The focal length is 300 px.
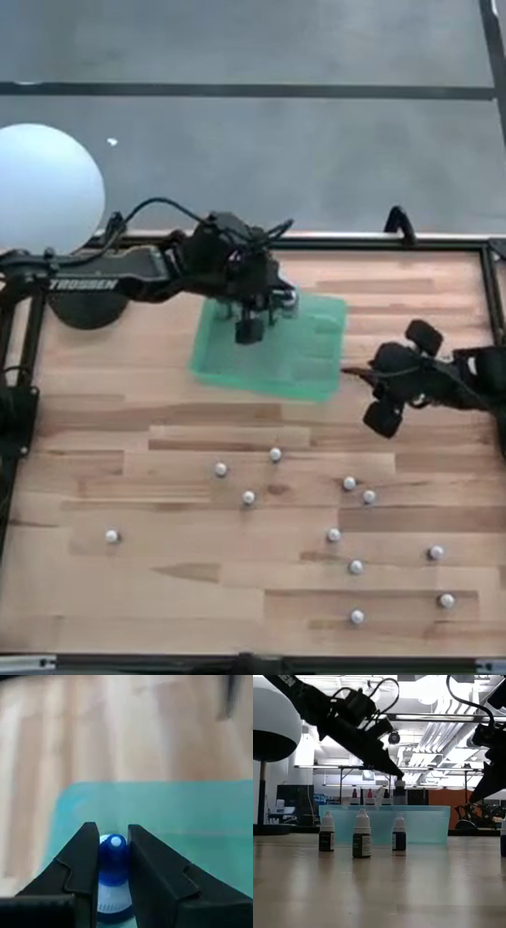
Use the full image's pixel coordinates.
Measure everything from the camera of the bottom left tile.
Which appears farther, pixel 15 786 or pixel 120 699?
pixel 120 699

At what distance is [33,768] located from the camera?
1.150ft

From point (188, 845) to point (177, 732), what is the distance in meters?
0.139

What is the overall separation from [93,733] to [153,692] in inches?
3.92

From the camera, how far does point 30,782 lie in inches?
13.36

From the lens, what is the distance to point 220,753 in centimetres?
32.5

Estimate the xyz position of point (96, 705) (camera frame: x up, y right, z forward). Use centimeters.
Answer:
(12.8, -4.0, 39.7)

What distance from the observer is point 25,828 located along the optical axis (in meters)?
0.305

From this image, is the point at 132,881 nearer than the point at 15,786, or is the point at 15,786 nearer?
the point at 132,881

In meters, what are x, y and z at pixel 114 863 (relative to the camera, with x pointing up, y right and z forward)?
(-0.020, -0.004, 0.098)

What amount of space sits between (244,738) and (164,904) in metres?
0.297

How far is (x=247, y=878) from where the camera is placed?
253 millimetres

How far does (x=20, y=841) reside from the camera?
29.7 cm

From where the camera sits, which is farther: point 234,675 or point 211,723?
point 211,723

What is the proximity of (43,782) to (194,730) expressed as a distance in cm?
18.0

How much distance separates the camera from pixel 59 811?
310 mm

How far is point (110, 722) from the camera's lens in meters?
0.375

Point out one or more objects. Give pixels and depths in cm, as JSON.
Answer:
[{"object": "blue cap", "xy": [113, 849], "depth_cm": 9.8}]
